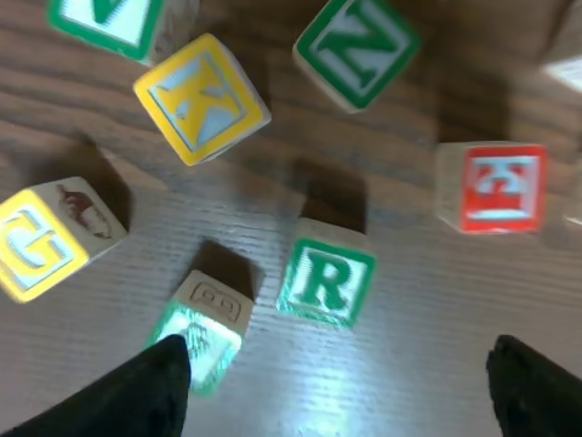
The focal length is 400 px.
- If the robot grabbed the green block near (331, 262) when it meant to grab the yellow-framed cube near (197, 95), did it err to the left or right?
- right
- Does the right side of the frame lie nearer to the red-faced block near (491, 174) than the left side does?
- yes
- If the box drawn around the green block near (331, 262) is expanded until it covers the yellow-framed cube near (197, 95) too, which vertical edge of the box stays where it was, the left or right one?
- right
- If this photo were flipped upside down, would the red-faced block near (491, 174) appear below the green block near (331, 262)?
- yes
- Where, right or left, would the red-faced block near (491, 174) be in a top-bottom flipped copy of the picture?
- right
